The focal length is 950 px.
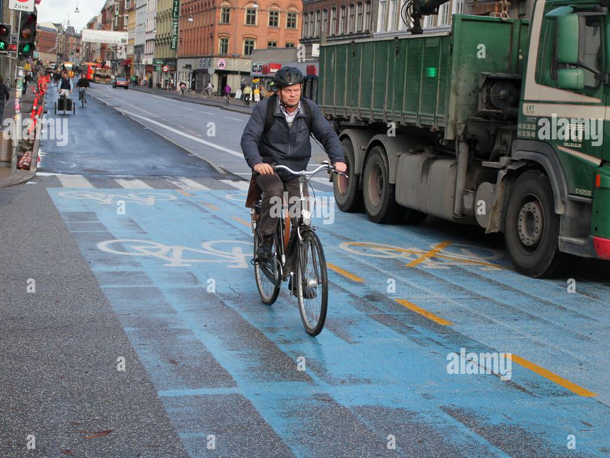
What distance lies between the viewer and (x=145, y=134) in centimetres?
3482

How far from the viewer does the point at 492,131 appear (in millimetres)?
11853

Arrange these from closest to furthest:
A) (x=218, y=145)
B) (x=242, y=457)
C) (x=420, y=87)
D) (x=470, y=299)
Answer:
(x=242, y=457) → (x=470, y=299) → (x=420, y=87) → (x=218, y=145)

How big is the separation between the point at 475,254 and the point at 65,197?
745 cm

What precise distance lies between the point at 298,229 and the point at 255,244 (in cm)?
92

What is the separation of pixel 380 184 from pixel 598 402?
29.9ft

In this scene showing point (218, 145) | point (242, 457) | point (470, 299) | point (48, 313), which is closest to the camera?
point (242, 457)

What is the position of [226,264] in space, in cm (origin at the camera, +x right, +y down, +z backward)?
(-87, 39, -1049)

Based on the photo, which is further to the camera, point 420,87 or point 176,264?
point 420,87

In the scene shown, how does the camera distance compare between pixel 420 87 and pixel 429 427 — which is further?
pixel 420 87

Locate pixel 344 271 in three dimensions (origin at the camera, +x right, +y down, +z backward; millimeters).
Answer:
(433, 466, -10350)

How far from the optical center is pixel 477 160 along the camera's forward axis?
1231 centimetres

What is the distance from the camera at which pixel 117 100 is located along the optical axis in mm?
71656

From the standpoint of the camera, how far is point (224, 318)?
25.9 ft

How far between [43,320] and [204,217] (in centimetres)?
698

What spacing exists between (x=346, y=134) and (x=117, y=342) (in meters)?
9.74

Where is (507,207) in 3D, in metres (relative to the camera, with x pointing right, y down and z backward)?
(2.36, -0.25, -11.14)

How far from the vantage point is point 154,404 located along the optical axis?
18.1ft

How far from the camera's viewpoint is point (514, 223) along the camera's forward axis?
35.7ft

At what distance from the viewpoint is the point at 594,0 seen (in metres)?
9.64

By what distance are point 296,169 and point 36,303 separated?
248 centimetres

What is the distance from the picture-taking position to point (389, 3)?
65.2m

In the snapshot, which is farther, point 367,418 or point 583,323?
point 583,323
